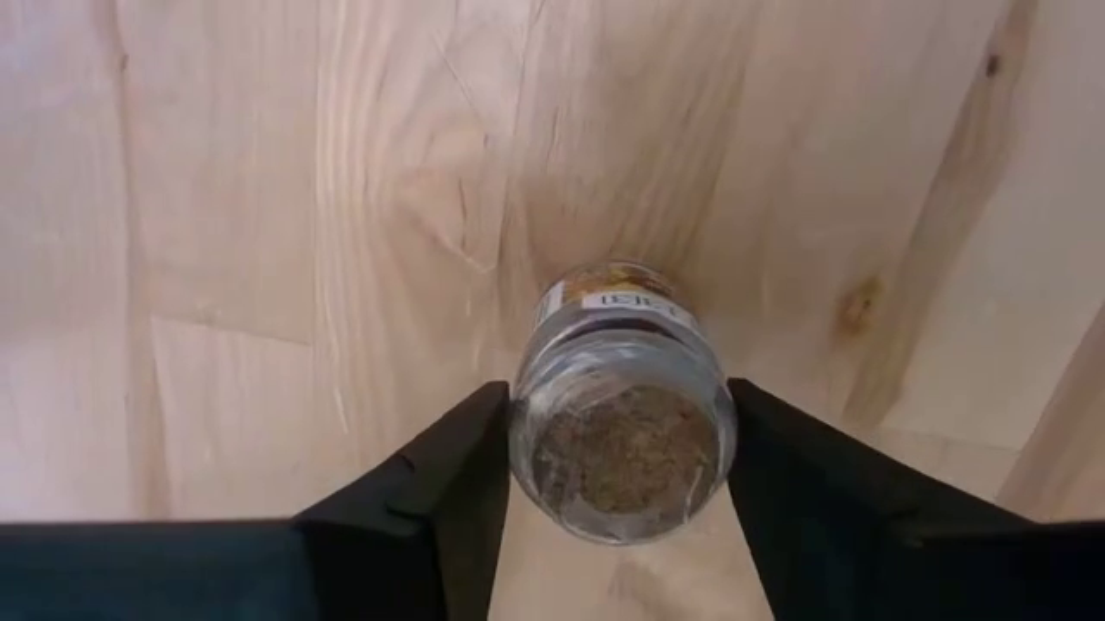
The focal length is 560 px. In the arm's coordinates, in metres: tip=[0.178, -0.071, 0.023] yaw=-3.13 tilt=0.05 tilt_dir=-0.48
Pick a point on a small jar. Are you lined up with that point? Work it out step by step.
Small jar: at (624, 416)
Going straight down, the gripper lands at: (608, 413)
Gap right in the image ≈ 0.002 m
Gap up in the image ≈ 0.010 m
Image right, in the arm's axes = (cos(yaw), sin(yaw)) = (cos(-3.13), sin(-3.13)) = (-1.000, -0.012)
Image up, in the arm's axes = (-sin(yaw), cos(yaw)) = (0.012, -1.000)
Move = gap right × image right + gap up × image up = 0.002 × (-1.000, -0.012) + 0.010 × (0.012, -1.000) = (-0.002, -0.010) m
Target = tip + move = (0.178, -0.071) + (-0.002, -0.010) = (0.176, -0.081) m
Length of the move = √((-0.002)² + (-0.010)²) = 0.010 m
Lined up (within 0.02 m)? 0.010 < 0.02, so yes
